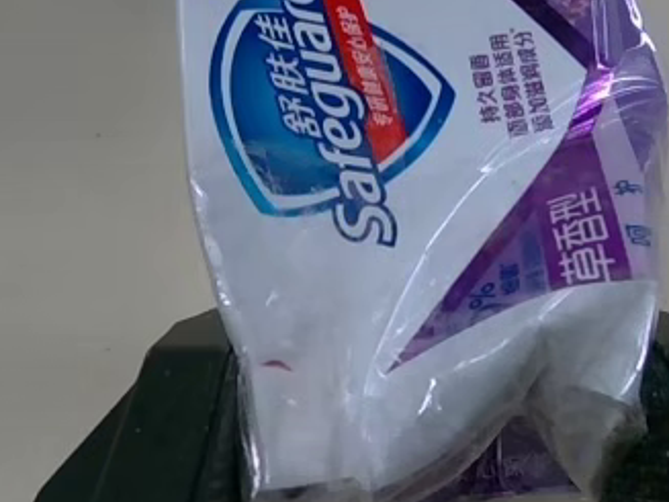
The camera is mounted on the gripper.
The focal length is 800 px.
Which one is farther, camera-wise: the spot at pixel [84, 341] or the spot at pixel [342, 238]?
The spot at pixel [84, 341] is further away.
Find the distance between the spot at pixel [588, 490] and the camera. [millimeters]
84 mm or so.
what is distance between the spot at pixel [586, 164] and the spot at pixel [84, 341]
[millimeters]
77 mm
